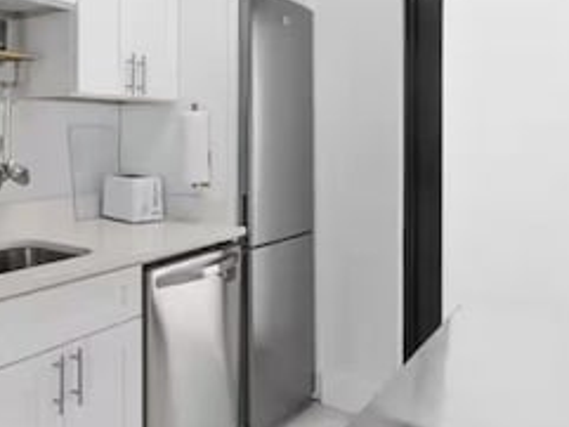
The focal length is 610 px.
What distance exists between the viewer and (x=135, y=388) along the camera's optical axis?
6.62ft

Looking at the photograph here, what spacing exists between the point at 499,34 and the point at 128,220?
1.79 m

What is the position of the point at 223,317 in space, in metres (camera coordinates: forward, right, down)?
(2.45, -0.26, 0.40)

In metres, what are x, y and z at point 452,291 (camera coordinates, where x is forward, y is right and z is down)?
(3.08, 0.70, 0.33)

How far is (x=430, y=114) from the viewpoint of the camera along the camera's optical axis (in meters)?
3.02

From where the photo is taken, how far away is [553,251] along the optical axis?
2908 mm

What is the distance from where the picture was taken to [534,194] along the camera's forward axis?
2.91 m

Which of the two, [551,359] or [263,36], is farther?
[263,36]

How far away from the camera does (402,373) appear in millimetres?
1255

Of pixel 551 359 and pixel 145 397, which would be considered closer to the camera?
pixel 551 359

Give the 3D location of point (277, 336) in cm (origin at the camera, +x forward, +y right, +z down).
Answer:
(283, -7, 53)

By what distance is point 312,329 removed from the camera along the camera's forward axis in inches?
126

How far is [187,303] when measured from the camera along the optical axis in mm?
2222

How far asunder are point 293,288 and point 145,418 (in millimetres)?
1073

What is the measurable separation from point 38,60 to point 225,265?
1.08 meters

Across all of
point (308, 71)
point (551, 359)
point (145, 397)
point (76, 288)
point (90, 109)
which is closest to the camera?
point (551, 359)

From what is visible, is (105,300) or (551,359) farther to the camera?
(105,300)

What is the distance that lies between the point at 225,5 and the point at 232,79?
1.04 ft

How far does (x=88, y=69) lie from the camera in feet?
6.99

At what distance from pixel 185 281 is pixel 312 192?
3.63ft

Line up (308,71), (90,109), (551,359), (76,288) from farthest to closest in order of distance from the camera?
1. (308,71)
2. (90,109)
3. (76,288)
4. (551,359)

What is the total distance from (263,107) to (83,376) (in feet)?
4.50

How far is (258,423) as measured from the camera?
2.71 metres
